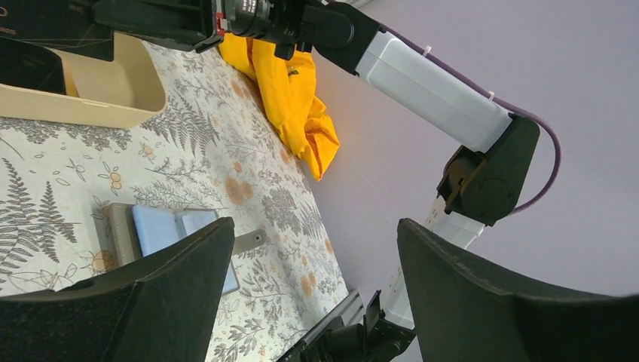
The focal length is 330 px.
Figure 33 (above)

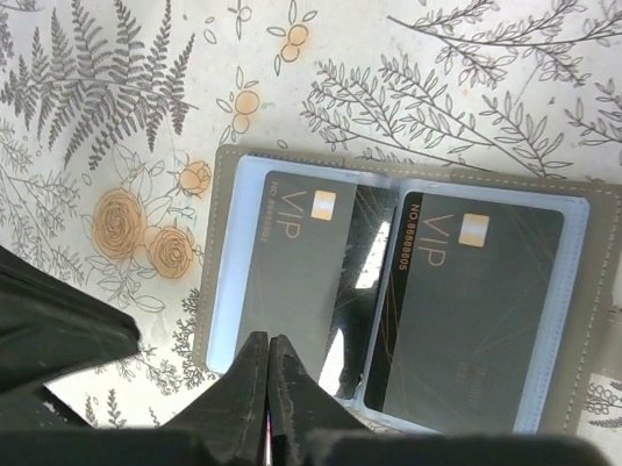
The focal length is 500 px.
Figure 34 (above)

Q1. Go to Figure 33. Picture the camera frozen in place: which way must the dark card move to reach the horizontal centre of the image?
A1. Right.

